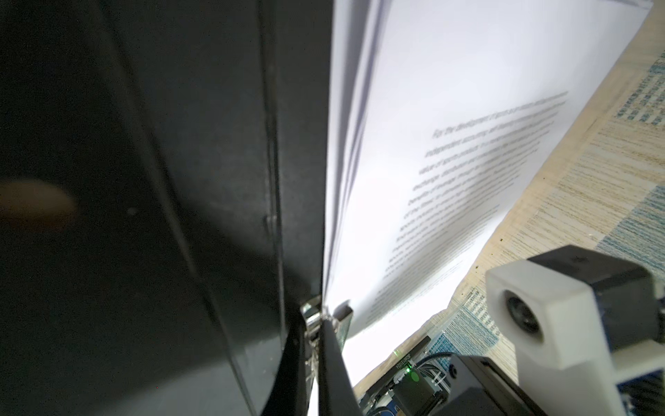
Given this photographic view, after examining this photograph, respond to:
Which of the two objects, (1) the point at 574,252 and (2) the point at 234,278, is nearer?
(2) the point at 234,278

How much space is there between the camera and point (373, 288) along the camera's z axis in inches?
4.96

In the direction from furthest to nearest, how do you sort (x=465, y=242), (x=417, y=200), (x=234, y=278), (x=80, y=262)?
(x=465, y=242) → (x=417, y=200) → (x=234, y=278) → (x=80, y=262)

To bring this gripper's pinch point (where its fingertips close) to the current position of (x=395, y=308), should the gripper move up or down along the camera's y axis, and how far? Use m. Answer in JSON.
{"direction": "down", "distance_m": 0.026}

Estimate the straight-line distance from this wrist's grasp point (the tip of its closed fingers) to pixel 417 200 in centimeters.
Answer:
6.6

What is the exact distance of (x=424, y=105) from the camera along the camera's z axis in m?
0.07

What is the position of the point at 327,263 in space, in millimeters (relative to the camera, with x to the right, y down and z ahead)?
(2, 21, 86)

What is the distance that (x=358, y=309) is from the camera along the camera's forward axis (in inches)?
5.11

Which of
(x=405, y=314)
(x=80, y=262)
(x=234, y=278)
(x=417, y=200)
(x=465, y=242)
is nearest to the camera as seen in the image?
(x=80, y=262)

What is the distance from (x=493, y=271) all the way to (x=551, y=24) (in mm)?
97

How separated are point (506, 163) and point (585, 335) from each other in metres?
0.09

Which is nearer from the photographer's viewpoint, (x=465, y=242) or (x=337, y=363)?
(x=337, y=363)

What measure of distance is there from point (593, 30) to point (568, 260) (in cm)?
9.7

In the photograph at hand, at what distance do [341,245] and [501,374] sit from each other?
143mm

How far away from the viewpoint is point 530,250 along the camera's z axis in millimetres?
516

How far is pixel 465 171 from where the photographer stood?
0.11 m

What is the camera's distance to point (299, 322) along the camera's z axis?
9.4cm

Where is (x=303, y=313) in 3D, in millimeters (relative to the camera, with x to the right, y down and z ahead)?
(-7, 42, 94)

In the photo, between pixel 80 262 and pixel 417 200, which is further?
pixel 417 200

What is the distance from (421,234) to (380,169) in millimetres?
66

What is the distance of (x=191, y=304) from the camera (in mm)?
60

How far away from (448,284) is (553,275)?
0.18 metres

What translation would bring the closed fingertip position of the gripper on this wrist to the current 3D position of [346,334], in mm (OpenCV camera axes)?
(16, 22, 42)

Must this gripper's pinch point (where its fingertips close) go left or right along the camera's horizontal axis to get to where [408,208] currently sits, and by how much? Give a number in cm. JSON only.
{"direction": "right", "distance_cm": 3.7}

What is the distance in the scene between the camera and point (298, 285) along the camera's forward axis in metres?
0.08

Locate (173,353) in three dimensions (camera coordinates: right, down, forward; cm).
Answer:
(-4.2, 4.0, 6.6)

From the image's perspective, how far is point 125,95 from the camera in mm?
34
